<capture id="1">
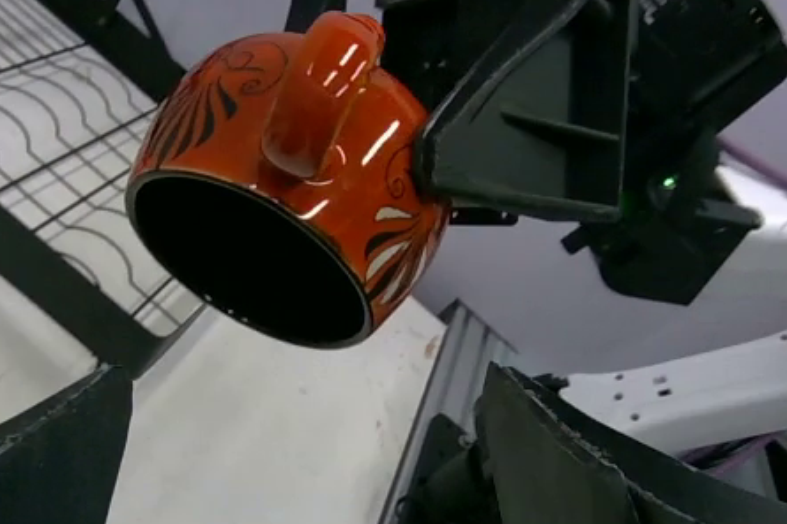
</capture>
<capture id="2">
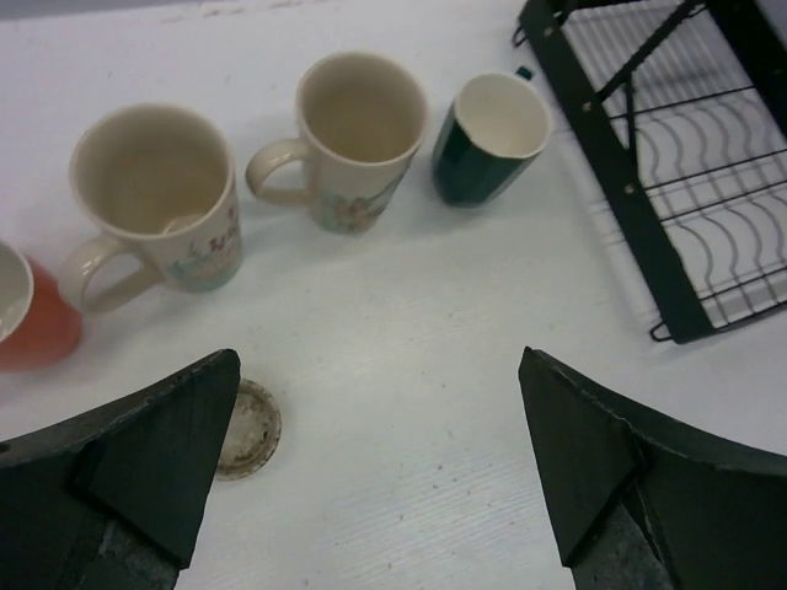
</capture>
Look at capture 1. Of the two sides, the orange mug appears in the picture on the left.
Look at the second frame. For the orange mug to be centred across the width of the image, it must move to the right.
